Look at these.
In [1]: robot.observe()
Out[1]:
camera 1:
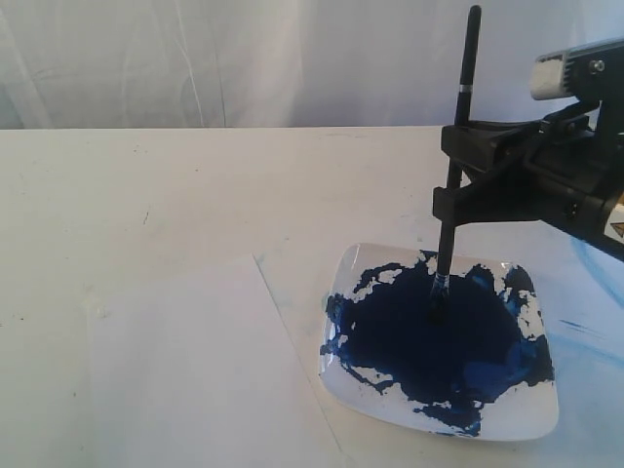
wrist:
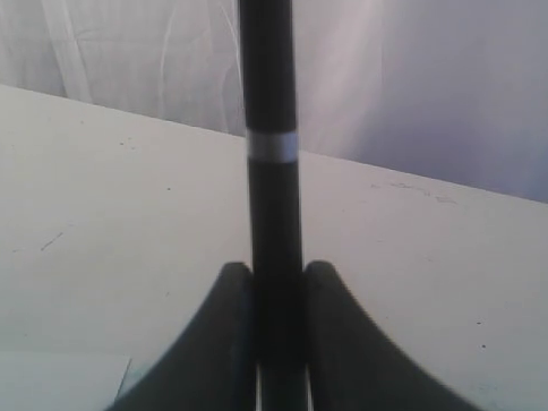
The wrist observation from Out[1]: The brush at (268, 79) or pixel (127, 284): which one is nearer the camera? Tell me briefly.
The brush at (268, 79), I think.
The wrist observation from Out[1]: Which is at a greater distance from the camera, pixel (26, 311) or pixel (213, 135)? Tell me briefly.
Looks like pixel (213, 135).
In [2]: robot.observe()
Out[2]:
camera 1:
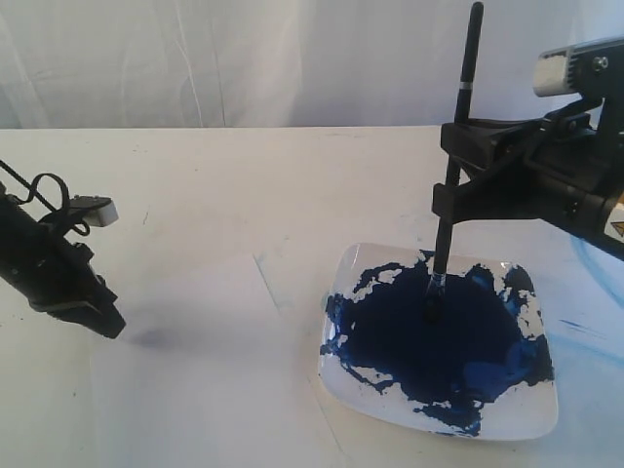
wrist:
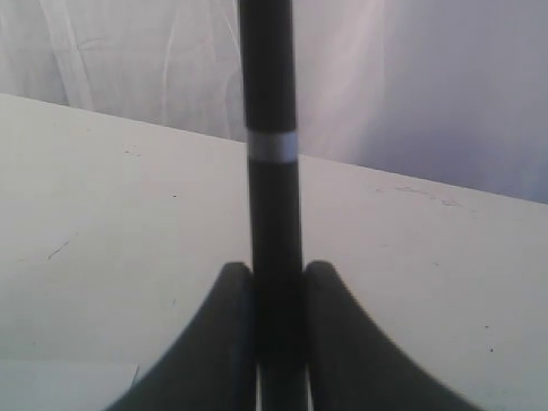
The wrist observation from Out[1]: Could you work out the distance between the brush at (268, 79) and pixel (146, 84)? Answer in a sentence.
They're about 35.0 inches apart.
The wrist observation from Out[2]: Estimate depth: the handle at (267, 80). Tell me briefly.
3.7 inches from the camera.
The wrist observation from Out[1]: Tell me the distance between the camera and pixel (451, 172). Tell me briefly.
Estimated at 28.1 inches.
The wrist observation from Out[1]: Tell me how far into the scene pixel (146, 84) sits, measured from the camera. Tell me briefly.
Depth: 36.8 inches.
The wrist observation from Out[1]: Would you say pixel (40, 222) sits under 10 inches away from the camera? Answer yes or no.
No.
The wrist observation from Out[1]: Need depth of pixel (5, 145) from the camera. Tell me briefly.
Maybe 29.5 inches.
